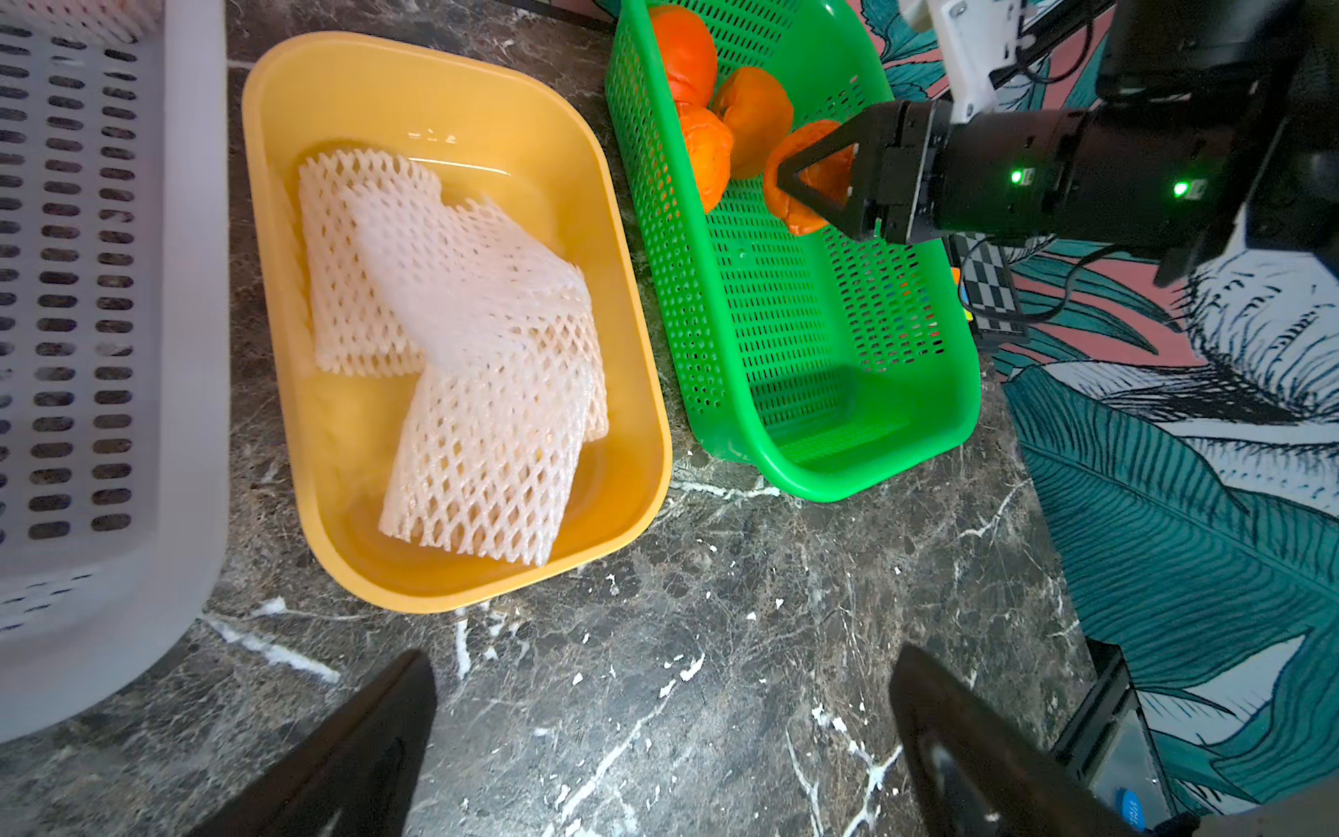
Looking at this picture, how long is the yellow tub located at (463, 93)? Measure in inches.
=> It comes to about 9.7in.
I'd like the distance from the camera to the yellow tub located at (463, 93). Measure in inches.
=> The yellow tub located at (463, 93) sits about 9.9in away.
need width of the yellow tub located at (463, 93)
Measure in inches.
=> 6.4in or so.
